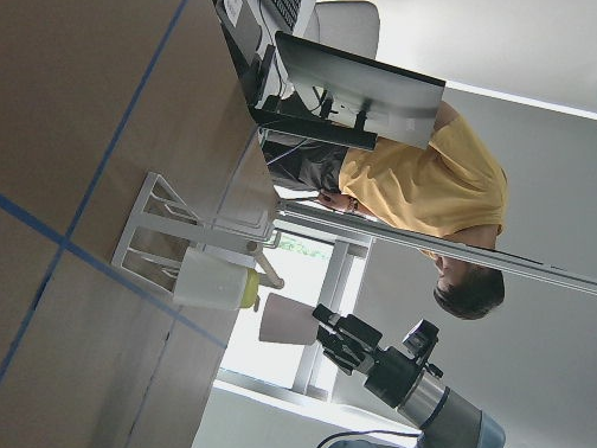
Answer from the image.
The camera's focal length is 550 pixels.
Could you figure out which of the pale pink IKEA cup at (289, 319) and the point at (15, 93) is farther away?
The pale pink IKEA cup at (289, 319)
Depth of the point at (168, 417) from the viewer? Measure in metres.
About 1.067 metres
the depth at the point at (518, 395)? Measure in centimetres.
About 236.2 centimetres
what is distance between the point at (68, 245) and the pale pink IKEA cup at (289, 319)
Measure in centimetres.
About 32.6 centimetres
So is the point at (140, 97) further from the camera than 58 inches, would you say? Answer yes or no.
No
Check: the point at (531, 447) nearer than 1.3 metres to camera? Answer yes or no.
No
